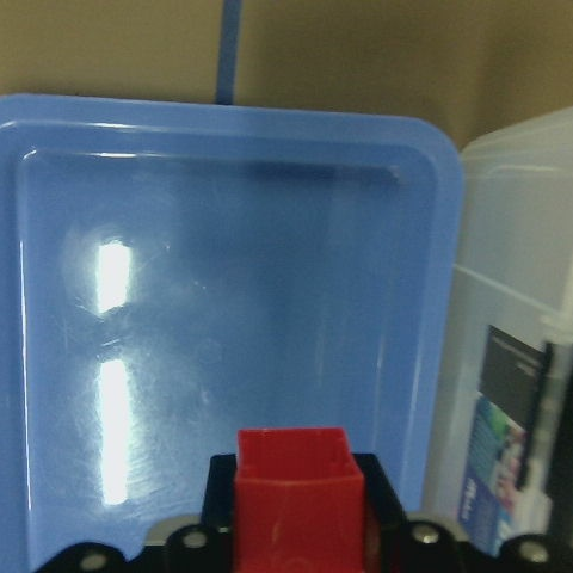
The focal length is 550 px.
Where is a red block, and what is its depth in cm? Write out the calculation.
Pixel: (299, 501)
Edges: (234, 500), (365, 500)
Size in pixels = 365 - 234 = 131 px
Actual size ≈ 3.0 cm
Distance from the camera = focal length * actual size / size in pixels = 550 * 3.0 / 131 = 12.6 cm
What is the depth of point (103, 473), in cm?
33.3
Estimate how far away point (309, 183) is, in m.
0.31
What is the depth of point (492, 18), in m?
0.31
